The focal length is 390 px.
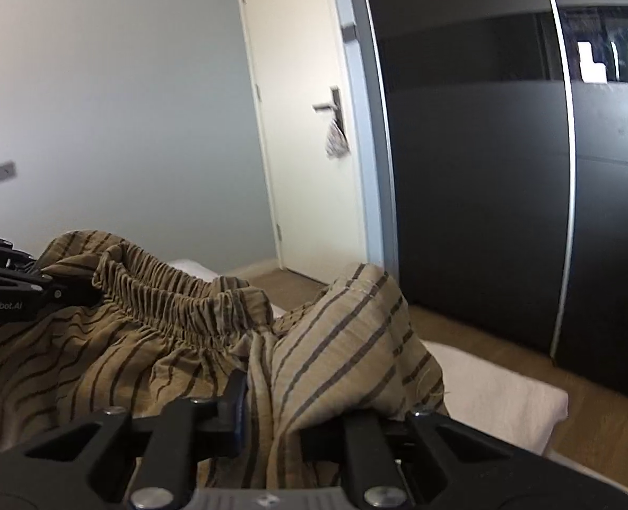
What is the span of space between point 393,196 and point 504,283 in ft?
1.849

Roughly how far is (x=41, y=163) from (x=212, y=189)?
92.9cm

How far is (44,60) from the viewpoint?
144.1cm

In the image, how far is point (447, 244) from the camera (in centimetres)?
143.2

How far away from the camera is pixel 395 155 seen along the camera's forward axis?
150.0 centimetres

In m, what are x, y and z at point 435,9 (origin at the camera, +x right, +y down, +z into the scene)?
(0.436, -0.846, 1.124)

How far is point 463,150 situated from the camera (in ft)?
4.118

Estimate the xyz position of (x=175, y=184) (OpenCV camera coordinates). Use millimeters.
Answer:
(-714, -380, 1956)

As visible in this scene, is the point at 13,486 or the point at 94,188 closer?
the point at 13,486

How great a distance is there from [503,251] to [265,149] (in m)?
1.408

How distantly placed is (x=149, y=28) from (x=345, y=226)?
4.749 feet

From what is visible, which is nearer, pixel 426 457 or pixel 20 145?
pixel 426 457

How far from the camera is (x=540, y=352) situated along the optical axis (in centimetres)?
124.1

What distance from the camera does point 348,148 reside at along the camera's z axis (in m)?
1.629

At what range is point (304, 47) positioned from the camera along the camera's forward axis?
5.406 feet

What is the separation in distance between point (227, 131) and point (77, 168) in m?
0.820

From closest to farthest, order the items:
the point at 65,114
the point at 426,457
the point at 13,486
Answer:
the point at 13,486 < the point at 426,457 < the point at 65,114

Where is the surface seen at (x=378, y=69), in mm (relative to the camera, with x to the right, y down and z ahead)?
(266, -725, 1416)

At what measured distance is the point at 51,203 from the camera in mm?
1613

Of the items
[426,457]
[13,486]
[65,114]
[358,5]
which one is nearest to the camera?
[13,486]

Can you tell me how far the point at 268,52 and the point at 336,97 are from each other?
22.94 inches

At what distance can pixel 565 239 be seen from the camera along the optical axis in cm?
104.0

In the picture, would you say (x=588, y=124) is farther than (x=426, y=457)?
Yes
